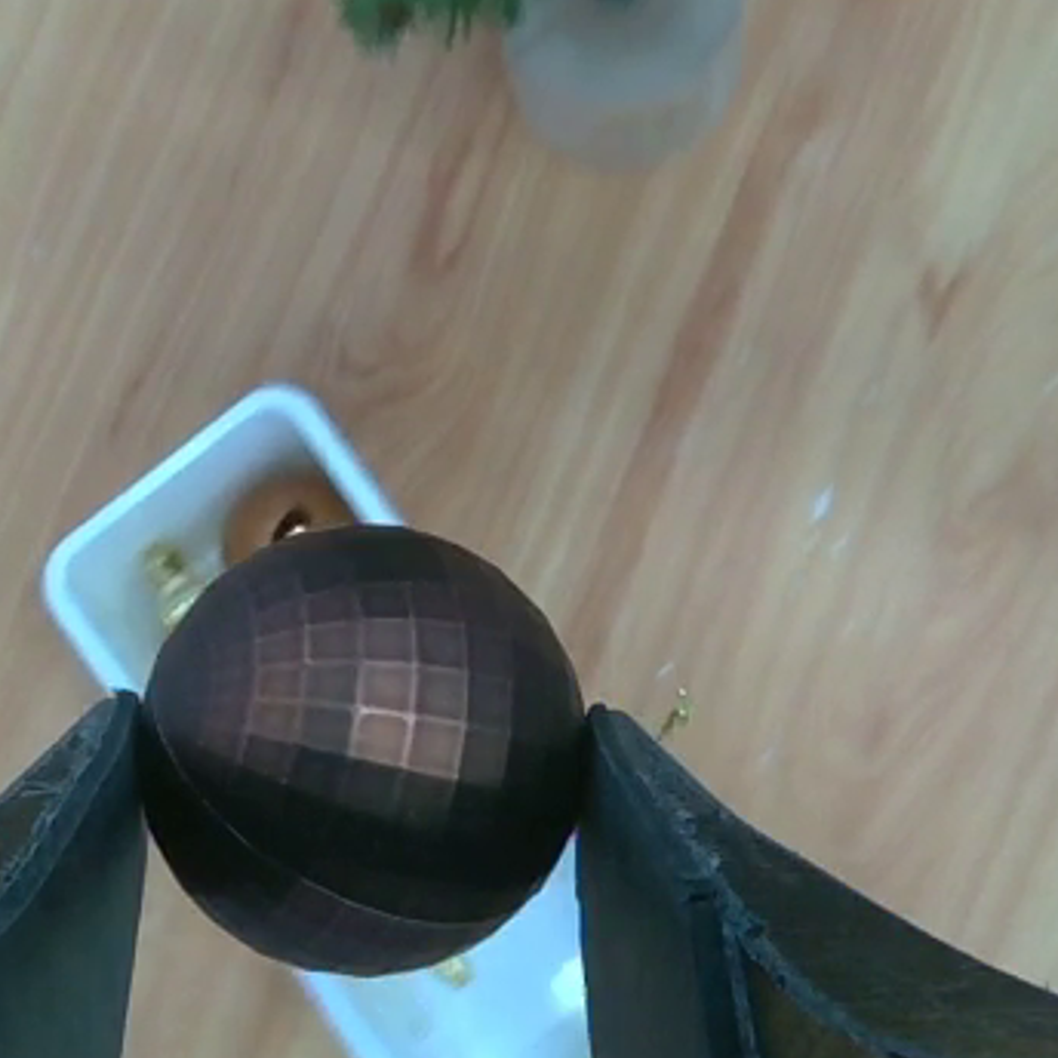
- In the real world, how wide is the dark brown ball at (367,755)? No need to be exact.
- 4 cm.
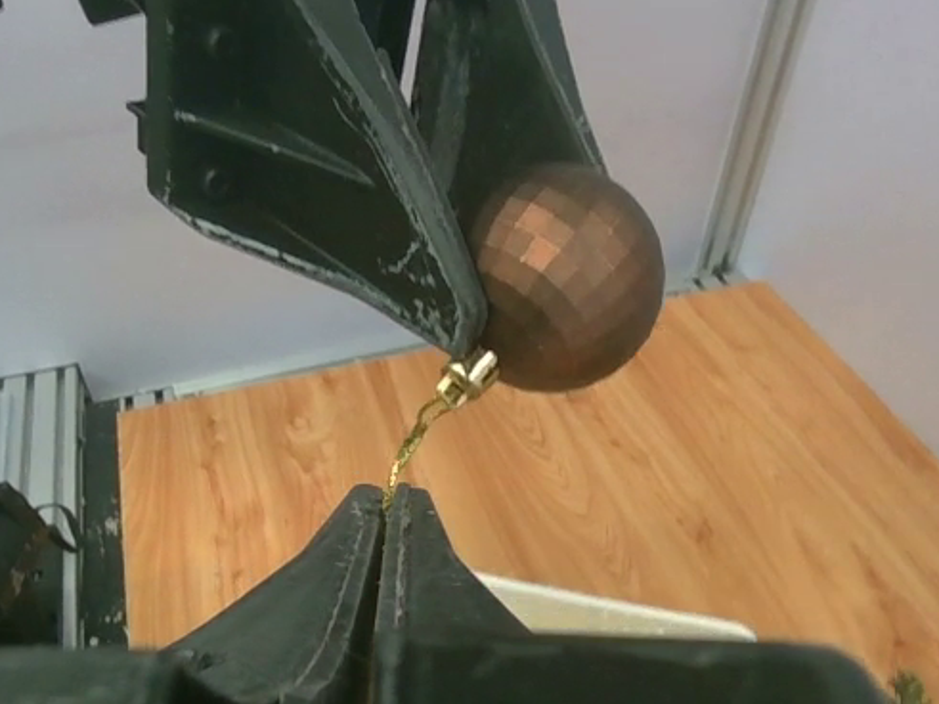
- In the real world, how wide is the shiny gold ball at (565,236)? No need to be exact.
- 3 cm.
